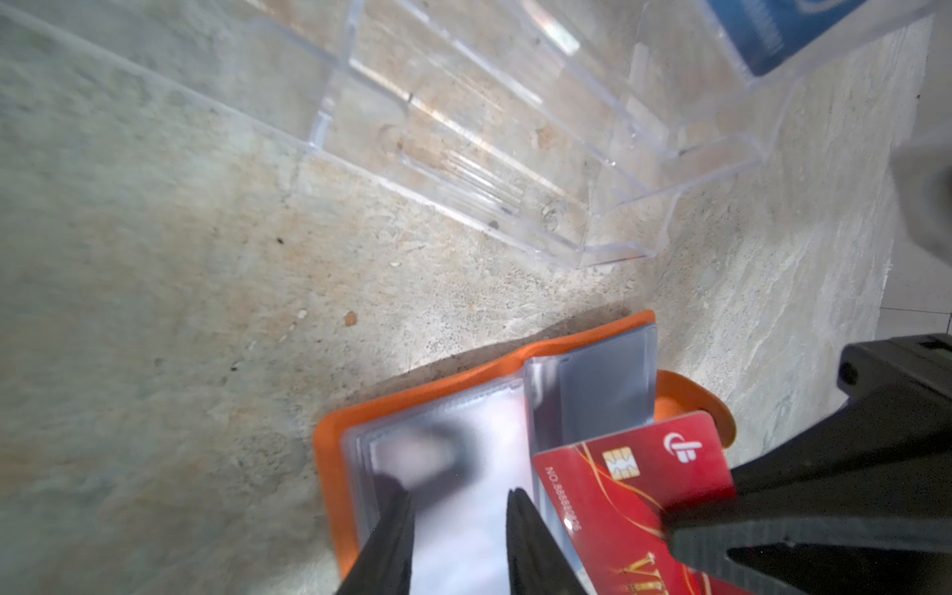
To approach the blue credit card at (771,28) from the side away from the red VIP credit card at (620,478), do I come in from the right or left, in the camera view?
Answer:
right
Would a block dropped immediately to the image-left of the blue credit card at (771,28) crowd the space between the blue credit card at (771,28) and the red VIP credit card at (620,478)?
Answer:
yes
